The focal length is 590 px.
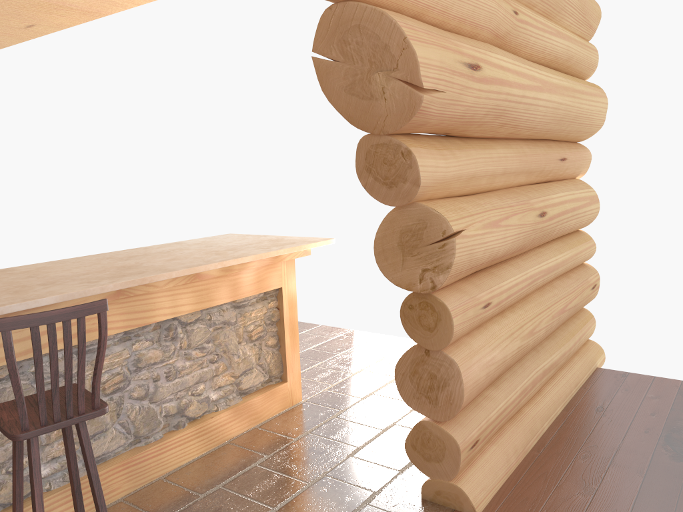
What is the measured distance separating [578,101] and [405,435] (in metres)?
2.69

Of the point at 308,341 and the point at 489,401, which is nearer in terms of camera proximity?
the point at 489,401

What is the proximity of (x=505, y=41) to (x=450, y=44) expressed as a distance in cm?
105

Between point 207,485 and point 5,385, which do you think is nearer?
point 5,385

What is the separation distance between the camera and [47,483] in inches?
122

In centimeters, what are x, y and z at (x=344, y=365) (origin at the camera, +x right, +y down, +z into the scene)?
(3, 101, 545)

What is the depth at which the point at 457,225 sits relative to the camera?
9.33 ft

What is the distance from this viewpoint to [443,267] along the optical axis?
285 cm

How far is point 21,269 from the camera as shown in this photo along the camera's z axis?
3707mm

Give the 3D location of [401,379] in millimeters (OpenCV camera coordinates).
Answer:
(324, 667, 3206)

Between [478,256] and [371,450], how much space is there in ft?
5.08

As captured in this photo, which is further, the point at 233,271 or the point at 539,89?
the point at 233,271

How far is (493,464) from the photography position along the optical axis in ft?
11.0

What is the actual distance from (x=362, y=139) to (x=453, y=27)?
0.81 m

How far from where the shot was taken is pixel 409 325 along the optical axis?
3061mm

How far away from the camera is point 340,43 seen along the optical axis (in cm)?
250

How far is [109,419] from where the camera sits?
3330mm

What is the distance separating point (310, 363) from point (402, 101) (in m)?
3.52

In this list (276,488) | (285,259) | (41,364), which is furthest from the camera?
(285,259)

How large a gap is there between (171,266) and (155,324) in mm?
366

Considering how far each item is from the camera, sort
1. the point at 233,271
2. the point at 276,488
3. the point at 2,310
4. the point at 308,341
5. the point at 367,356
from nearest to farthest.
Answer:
the point at 2,310 → the point at 276,488 → the point at 233,271 → the point at 367,356 → the point at 308,341

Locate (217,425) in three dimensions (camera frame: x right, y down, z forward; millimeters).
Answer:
(-829, 1127, 3943)

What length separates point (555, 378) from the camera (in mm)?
4515
